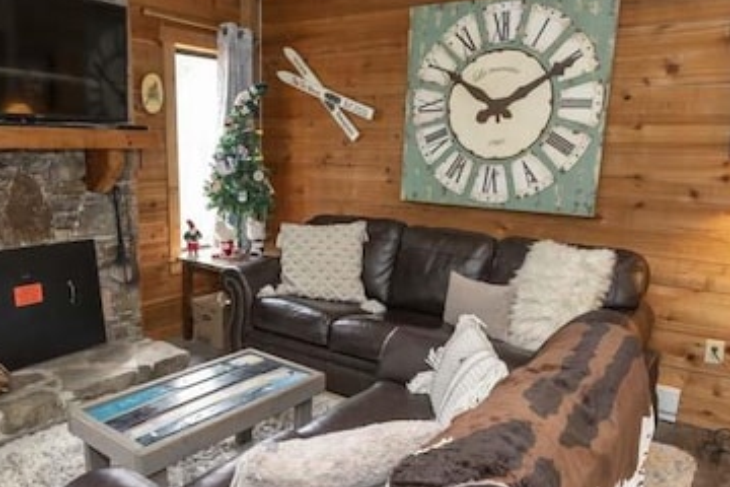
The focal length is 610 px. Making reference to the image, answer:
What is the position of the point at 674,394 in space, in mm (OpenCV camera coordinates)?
(1609, 802, 3350)

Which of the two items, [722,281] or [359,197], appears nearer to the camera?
[722,281]

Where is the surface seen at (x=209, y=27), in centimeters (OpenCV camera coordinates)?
(-112, -153, 435)

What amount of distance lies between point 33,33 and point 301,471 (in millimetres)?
2878

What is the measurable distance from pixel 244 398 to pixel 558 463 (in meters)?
1.39

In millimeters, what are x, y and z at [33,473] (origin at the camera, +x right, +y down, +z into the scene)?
(-1418, 984, 2455)

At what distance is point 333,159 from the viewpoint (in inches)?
174

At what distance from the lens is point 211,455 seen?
2684 mm

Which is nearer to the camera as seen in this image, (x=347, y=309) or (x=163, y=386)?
(x=163, y=386)

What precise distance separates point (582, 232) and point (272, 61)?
8.41ft

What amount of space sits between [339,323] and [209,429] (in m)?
1.33

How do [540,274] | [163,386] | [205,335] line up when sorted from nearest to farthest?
[163,386] → [540,274] → [205,335]

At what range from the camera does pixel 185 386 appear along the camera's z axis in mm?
2354

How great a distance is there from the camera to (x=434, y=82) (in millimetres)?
3902

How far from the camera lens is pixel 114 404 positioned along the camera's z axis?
2144mm

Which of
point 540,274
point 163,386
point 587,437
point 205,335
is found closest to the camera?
point 587,437

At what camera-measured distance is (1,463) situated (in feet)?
8.22

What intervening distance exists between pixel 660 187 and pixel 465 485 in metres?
2.79

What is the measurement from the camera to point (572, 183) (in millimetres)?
3541

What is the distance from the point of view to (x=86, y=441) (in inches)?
80.3

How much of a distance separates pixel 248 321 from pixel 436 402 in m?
1.83

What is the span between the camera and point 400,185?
4141 millimetres
